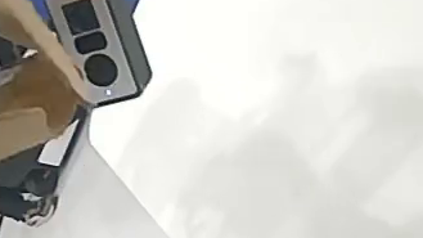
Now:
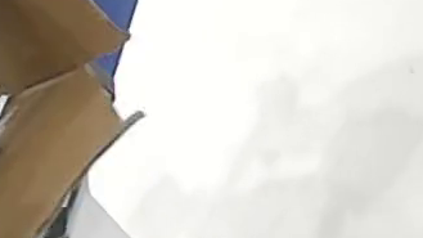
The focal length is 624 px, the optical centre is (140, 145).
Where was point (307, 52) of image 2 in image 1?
[328, 26]
